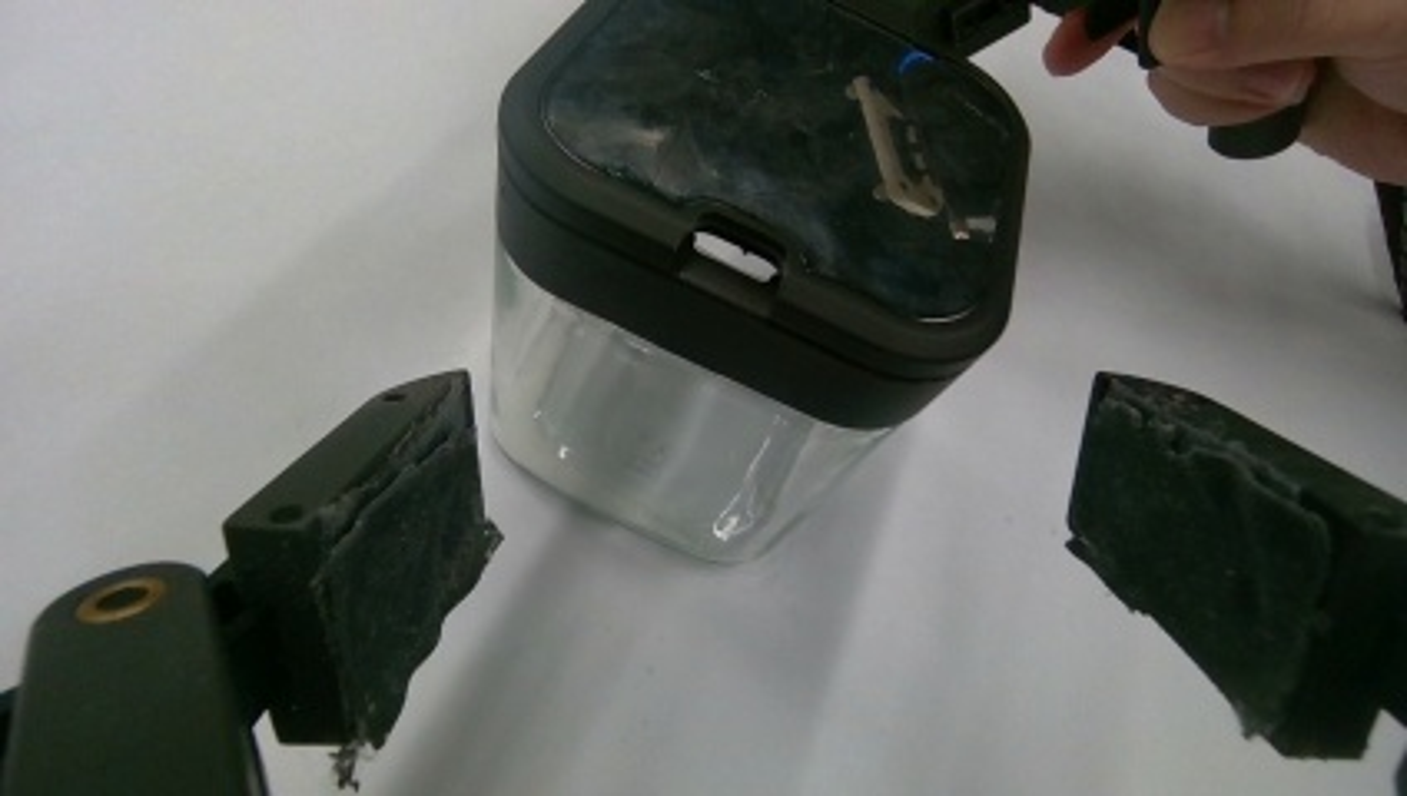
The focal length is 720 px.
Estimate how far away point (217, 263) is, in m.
0.166
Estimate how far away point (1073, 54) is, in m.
0.201
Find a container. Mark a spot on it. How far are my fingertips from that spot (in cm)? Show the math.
Where the fingertips would meet: pixel (768, 411), depth ~ 11.2 cm
Container: pixel (764, 160), depth ~ 10.1 cm
Ahead = object depth - fingertip depth = 10.1 - 11.2 = -1.1 cm
Right of the fingertips ~ -0.1 cm
Down from the fingertips ~ -3.5 cm
Straight-line distance = sqrt(ahead**2 + right**2 + down**2) = sqrt((-1.1)**2 + (-0.1)**2 + (-3.5)**2) = 3.7 cm
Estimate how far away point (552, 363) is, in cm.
12.0
